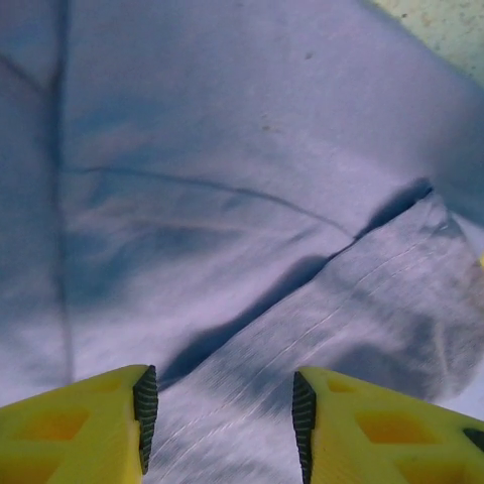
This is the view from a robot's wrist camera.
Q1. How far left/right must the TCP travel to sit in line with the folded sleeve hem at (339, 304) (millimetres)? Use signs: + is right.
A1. 42

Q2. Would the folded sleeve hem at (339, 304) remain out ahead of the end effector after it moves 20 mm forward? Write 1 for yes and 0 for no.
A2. 1

